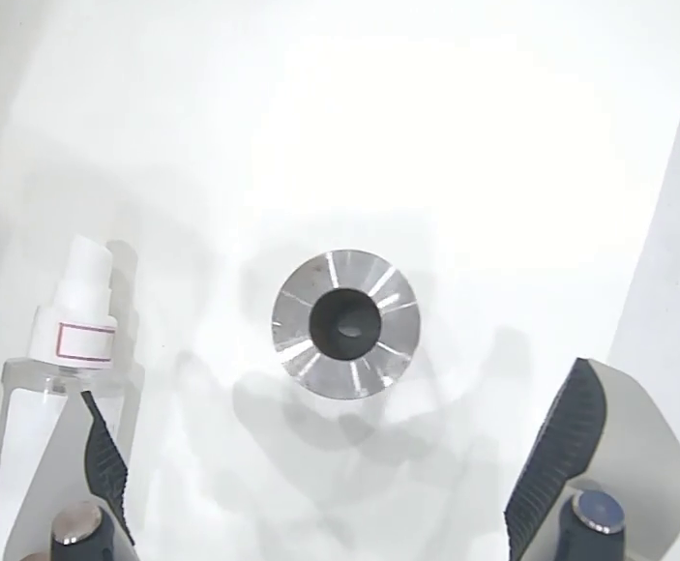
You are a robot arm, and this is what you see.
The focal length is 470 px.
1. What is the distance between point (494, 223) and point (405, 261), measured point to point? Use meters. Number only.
0.035
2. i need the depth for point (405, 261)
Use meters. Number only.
0.176
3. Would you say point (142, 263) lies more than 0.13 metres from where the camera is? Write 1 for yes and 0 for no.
1
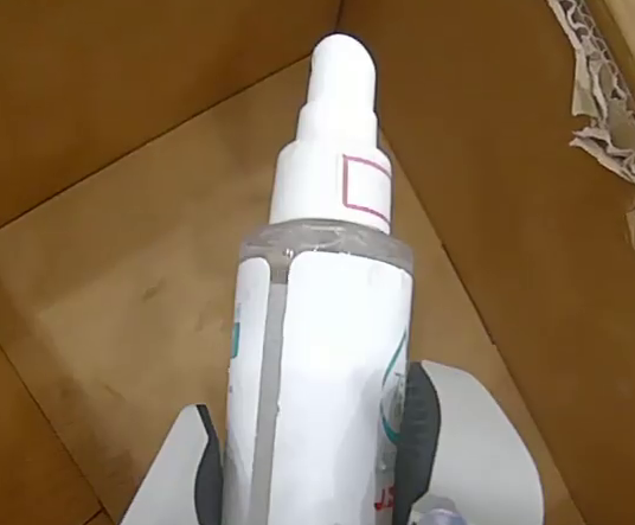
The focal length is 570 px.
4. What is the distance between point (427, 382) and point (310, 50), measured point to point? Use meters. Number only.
0.244
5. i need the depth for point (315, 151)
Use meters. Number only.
0.117
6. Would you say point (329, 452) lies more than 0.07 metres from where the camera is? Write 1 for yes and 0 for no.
1
